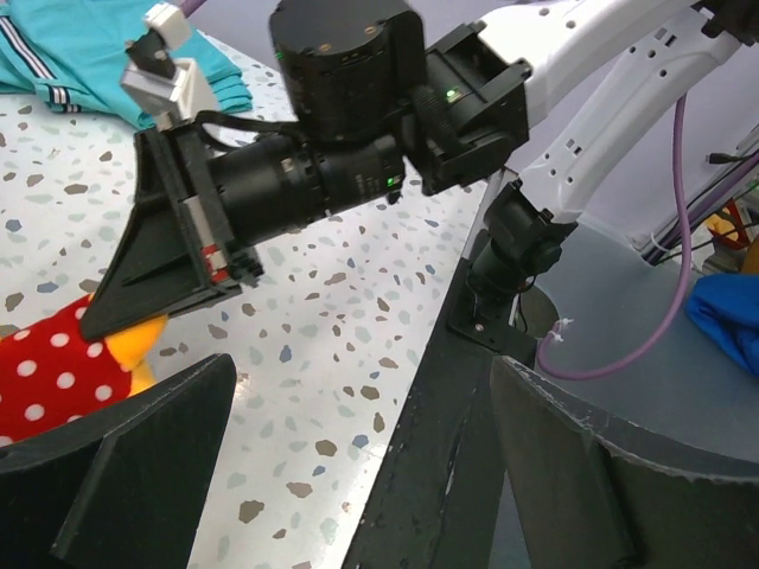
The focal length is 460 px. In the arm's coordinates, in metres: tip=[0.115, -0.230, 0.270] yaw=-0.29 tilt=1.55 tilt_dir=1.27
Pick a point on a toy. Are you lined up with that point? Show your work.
Toy: pixel (59, 376)
Going straight down, the gripper lands at: (262, 543)
Error right in the image ≈ -0.130 m
Error up in the image ≈ 0.049 m
Image right, in the arm's axes = (cos(yaw), sin(yaw)) = (cos(-0.29), sin(-0.29)) = (0.958, -0.286)
Image up, in the arm's axes = (-sin(yaw), cos(yaw)) = (0.286, 0.958)
Move = error right × image right + error up × image up = -0.130 × (0.958, -0.286) + 0.049 × (0.286, 0.958) = (-0.111, 0.084) m
Goal = tip + move = (0.115, -0.230) + (-0.111, 0.084) = (0.004, -0.146) m
Distance to move = √((-0.111)² + 0.084²) = 0.139 m
Lined up (within 0.02 m)? 0.139 ≥ 0.02, so no
